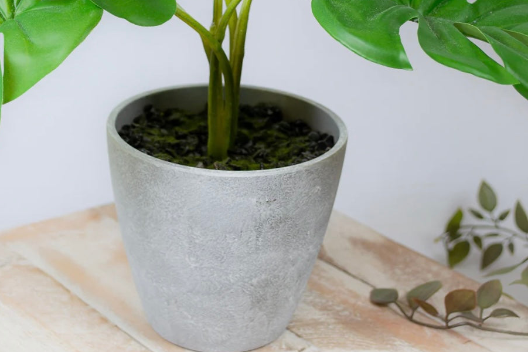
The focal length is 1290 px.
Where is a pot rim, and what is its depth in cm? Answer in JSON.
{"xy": [226, 173], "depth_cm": 76.7}
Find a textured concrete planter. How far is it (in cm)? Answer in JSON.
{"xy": [223, 229], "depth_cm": 77.7}
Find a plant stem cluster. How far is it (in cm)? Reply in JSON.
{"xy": [232, 19], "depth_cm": 89.0}
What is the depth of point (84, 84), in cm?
111.6
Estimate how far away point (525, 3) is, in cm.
79.5
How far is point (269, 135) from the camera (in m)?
0.882
